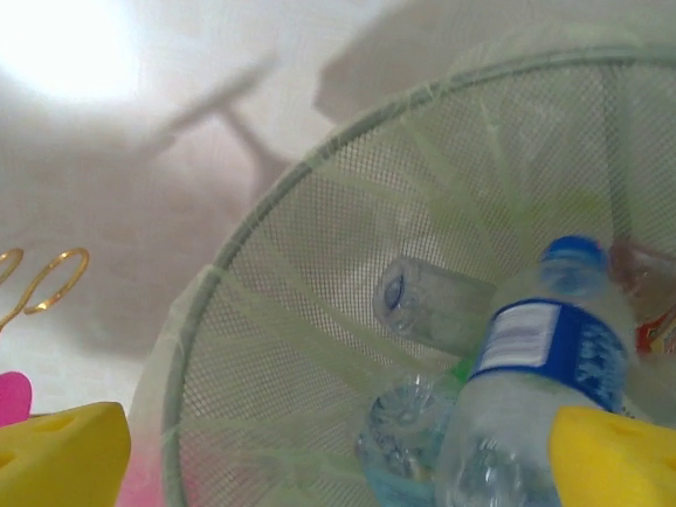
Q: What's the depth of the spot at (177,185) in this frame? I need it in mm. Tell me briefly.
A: Roughly 353 mm.
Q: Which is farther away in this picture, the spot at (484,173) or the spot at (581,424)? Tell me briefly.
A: The spot at (484,173) is the farther one.
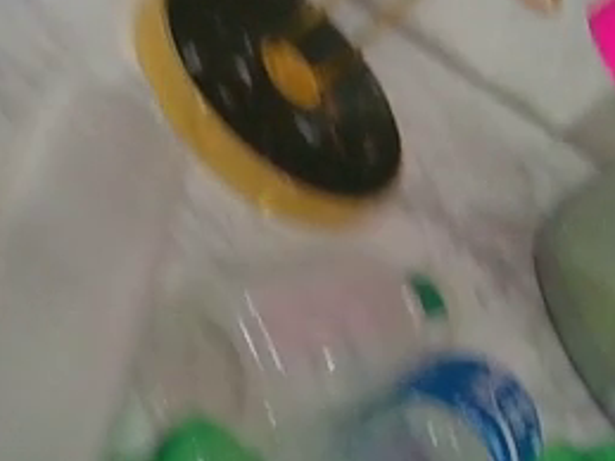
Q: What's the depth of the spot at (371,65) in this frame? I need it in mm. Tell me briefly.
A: Roughly 577 mm.
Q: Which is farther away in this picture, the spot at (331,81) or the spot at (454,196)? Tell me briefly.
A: The spot at (454,196) is the farther one.
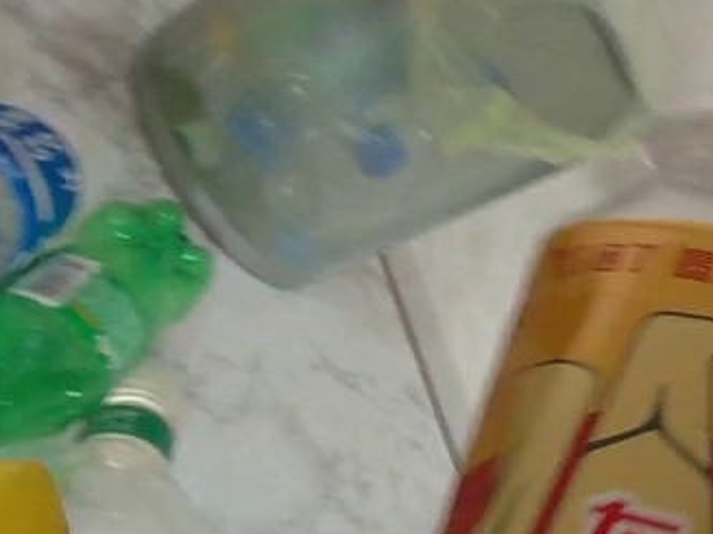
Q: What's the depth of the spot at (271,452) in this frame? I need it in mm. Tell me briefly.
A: Roughly 513 mm.
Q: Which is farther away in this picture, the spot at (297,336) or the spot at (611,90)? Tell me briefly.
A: The spot at (297,336) is the farther one.
